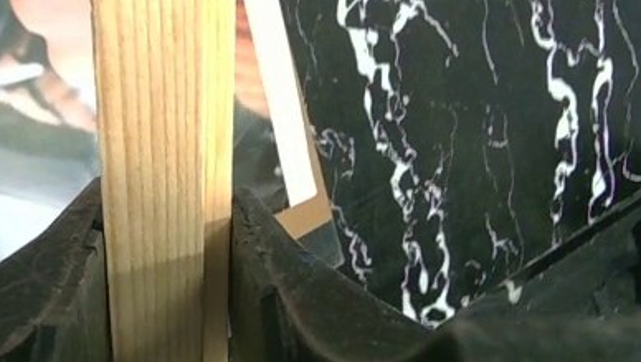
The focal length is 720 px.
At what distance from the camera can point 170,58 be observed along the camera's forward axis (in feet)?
0.306

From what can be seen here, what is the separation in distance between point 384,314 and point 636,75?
495 millimetres

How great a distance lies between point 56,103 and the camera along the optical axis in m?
0.268

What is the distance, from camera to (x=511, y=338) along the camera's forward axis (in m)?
0.036

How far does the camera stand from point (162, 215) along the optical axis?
4.08 inches

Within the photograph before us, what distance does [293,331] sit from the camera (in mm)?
74

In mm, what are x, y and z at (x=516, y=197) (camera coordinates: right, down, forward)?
(118, 9, 474)

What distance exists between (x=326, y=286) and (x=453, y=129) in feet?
1.120

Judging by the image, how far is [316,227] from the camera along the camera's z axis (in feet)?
1.225

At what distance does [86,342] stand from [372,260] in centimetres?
32.2

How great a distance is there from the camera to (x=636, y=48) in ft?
1.700

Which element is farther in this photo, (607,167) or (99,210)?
(607,167)

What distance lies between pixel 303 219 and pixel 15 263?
276 mm

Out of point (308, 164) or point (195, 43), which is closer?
point (195, 43)

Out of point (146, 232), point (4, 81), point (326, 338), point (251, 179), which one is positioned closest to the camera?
point (326, 338)

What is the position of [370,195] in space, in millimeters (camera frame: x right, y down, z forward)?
(25, 7, 396)

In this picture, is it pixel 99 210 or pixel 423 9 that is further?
pixel 423 9

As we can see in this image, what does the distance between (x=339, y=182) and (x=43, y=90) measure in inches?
6.61

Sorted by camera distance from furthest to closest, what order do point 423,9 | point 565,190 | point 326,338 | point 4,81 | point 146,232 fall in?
point 565,190
point 423,9
point 4,81
point 146,232
point 326,338

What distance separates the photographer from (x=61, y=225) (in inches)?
4.29

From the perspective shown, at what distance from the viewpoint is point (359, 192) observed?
39.1 cm

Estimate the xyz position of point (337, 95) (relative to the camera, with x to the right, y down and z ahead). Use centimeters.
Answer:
(0.8, -4.3, 36.5)
